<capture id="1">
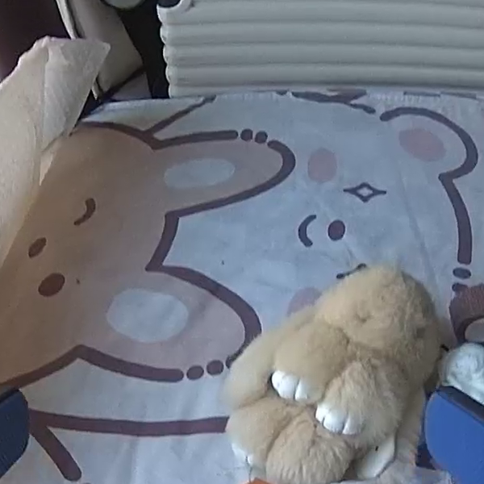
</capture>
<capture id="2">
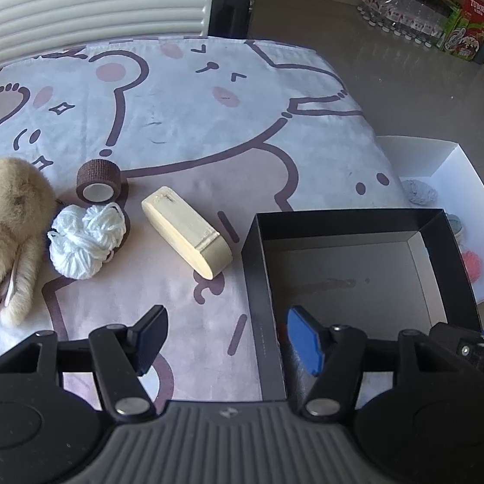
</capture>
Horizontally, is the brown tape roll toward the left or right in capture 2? Left
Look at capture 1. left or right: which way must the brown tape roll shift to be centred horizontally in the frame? Left
